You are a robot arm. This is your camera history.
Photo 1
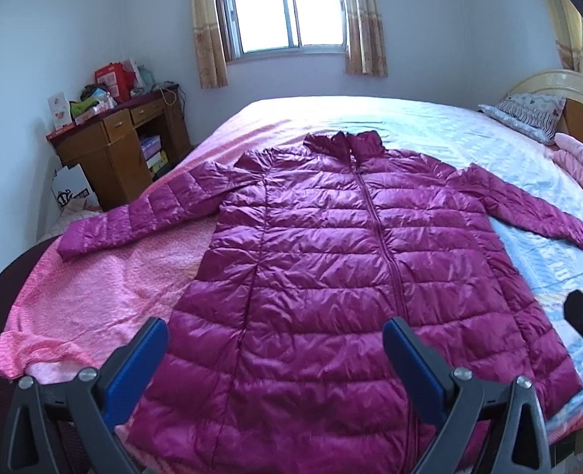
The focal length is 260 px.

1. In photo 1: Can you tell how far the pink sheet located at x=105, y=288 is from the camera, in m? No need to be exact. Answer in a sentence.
The depth of the pink sheet located at x=105, y=288 is 0.25 m.
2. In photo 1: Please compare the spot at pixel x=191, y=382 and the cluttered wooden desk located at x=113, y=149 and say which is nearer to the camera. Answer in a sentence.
Between the cluttered wooden desk located at x=113, y=149 and the spot at pixel x=191, y=382, the nearer to the camera turns out to be the spot at pixel x=191, y=382.
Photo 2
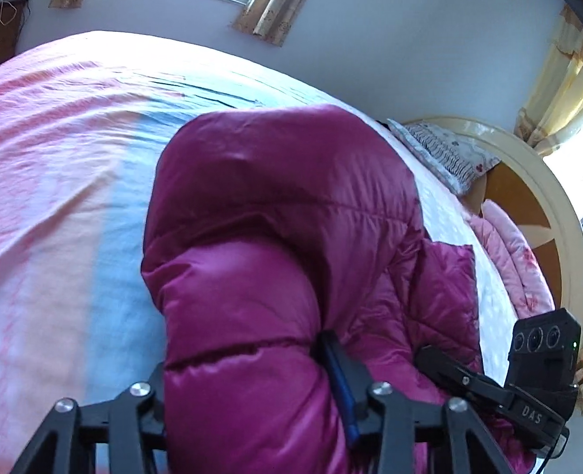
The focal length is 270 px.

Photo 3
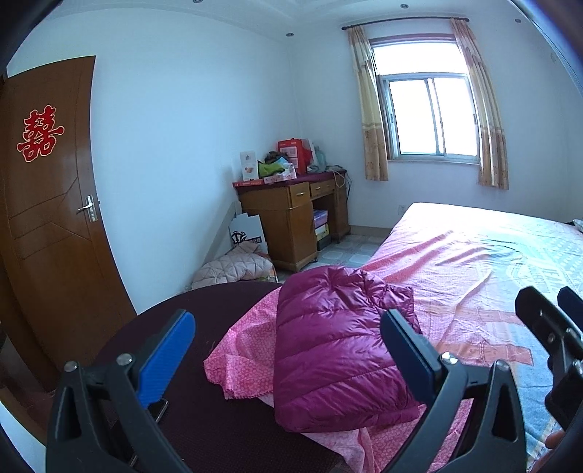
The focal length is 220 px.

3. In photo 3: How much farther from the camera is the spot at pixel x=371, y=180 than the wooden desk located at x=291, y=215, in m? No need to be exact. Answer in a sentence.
From the camera, the spot at pixel x=371, y=180 is more distant than the wooden desk located at x=291, y=215 by 0.39 m.
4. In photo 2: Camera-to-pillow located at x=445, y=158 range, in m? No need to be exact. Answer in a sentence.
The camera is separated from the pillow located at x=445, y=158 by 1.26 m.
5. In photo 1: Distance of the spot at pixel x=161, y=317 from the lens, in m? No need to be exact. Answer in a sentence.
The spot at pixel x=161, y=317 is at a depth of 0.23 m.
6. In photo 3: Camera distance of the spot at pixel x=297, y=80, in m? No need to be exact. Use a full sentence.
The camera's distance to the spot at pixel x=297, y=80 comes out to 2.30 m.
